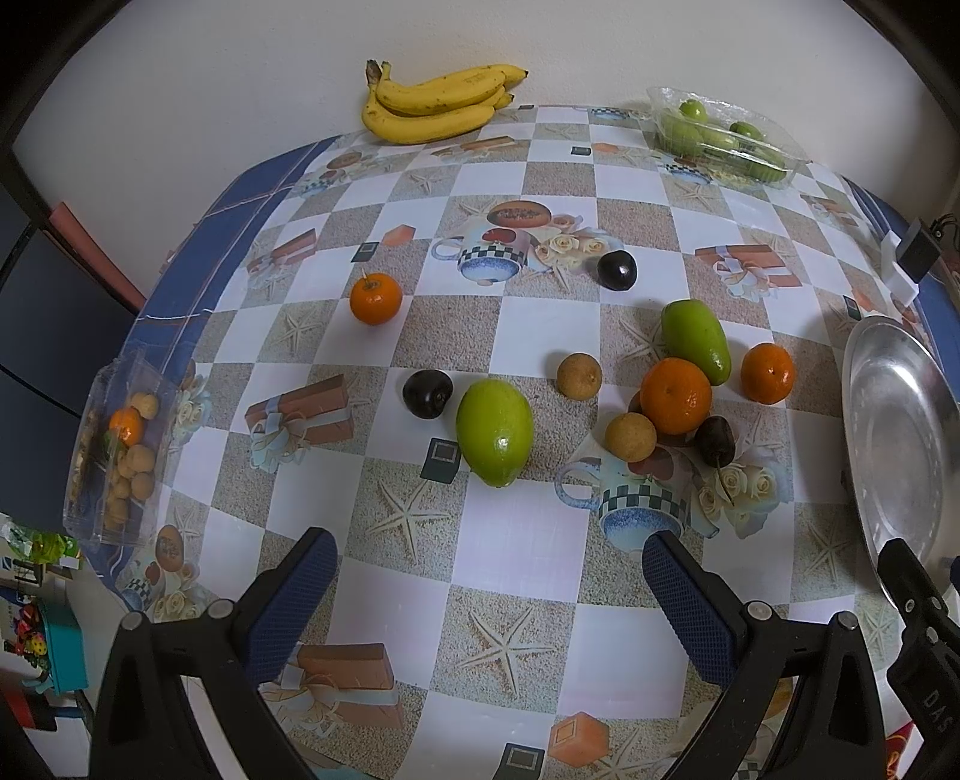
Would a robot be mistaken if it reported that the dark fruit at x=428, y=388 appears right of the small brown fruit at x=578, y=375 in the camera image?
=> yes
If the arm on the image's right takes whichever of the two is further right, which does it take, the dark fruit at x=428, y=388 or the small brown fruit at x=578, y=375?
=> the small brown fruit
